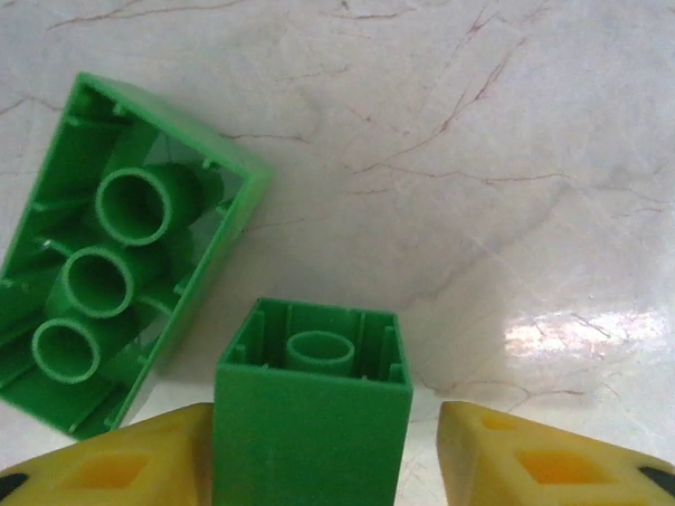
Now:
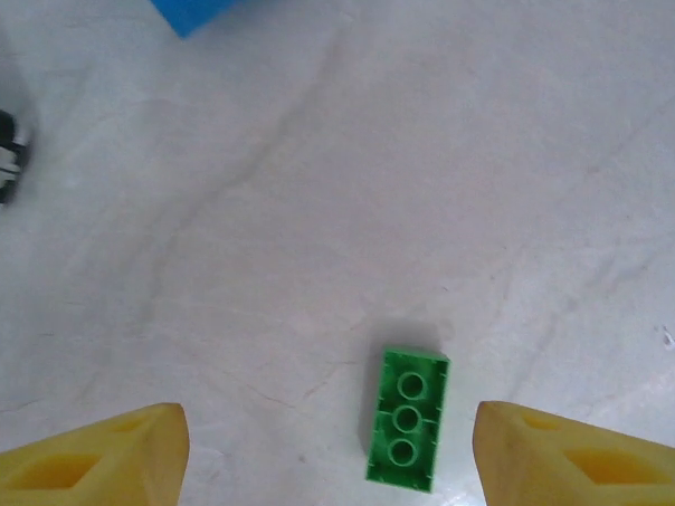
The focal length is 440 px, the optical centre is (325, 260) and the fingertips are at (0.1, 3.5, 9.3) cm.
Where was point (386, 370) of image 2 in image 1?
[65, 133]
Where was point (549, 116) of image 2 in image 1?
out of view
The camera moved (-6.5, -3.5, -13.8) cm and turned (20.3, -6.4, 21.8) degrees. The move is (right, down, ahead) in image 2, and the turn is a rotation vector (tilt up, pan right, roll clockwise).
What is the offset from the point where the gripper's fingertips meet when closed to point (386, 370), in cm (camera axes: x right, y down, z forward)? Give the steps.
Match in image 1: (65, 133)
Lens distortion: small
With the camera's turn undone = (65, 133) rotated by (-20.3, 6.4, -21.8) degrees = (129, 381)
Parallax in x = 129 - 386 = -257 px
Pixels from centre = 129 - 325 = -196 px
Depth = (focal length * move right - pixels from centre * move ahead) / parallax = (440 * (-6.5) - (-196) * (-13.8)) / (-257) = (-2860 - 2704.8) / (-257) = -5564.8 / (-257) = 21.7 cm
Right of the camera = (x - centre x) * depth / focal length = (386 - 325) * 21.7 / 440 = 3.0 cm
Down from the camera = (y - centre y) * depth / focal length = (370 - 260) * 21.7 / 440 = 5.4 cm
Offset = (right, down, depth) - fingertips = (3.0, 5.4, 21.7) - (0.1, 3.5, 9.3) = (2.9, 1.9, 12.4) cm
If I closed now, would that point be between the fingertips? no
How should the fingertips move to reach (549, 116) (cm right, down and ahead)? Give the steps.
Match in image 1: out of view, so can't triangulate
Depth by eye ≈ 22.6 cm
Right of the camera = (x - centre x) * depth / focal length = (549 - 325) * 22.6 / 440 = 11.5 cm
Down from the camera = (y - centre y) * depth / focal length = (116 - 260) * 22.6 / 440 = -7.4 cm
Offset = (right, down, depth) - fingertips = (11.5, -7.4, 22.6) - (0.1, 3.5, 9.3) = (11.4, -10.9, 13.3) cm
If I closed now, would that point be between the fingertips? no
